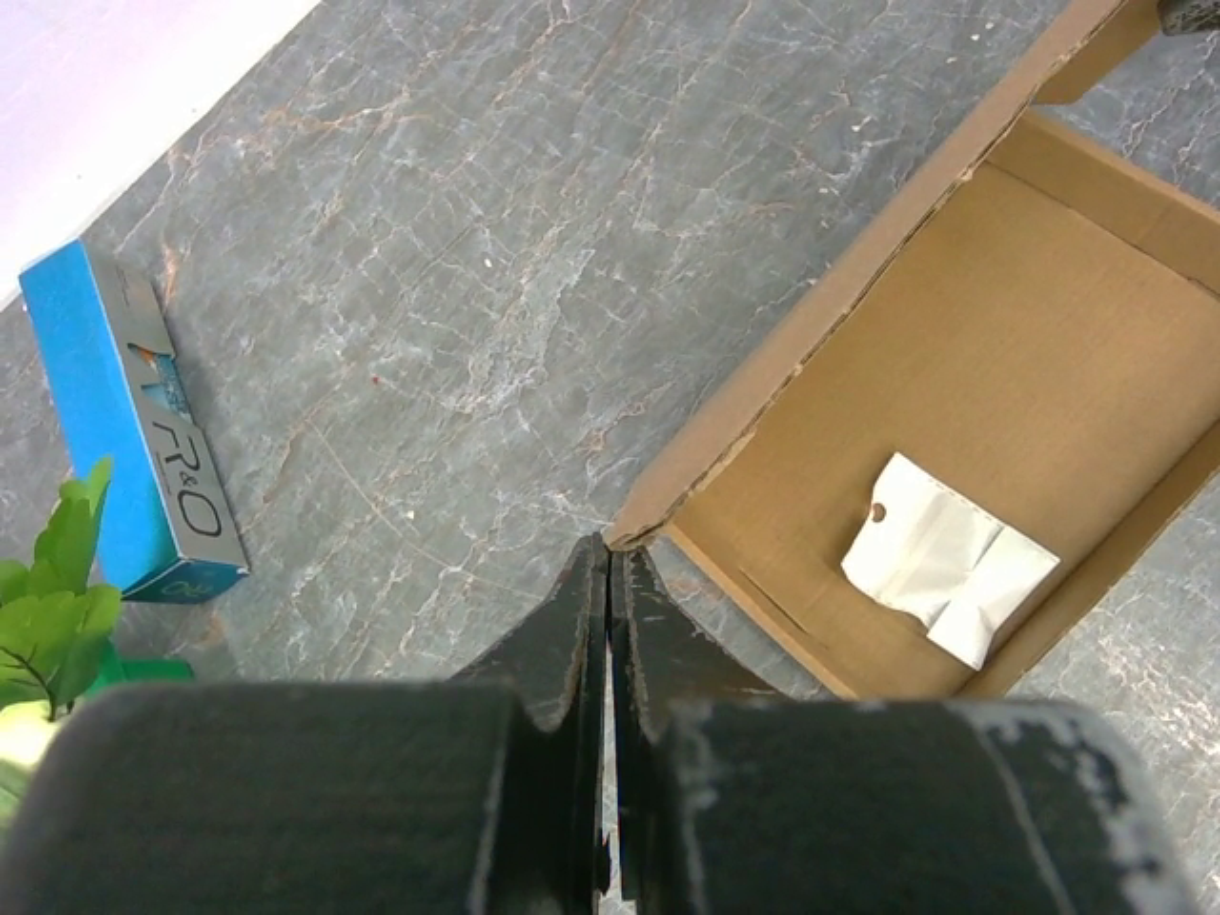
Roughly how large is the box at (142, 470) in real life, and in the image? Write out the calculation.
Physical span ≈ 19.2 cm
Edge pixels: (67, 244), (187, 602)
Span in the image = √((187 - 67)² + (602 - 244)²) = 378 px
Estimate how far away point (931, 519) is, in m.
0.278
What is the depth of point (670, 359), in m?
0.325
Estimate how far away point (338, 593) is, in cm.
35.1
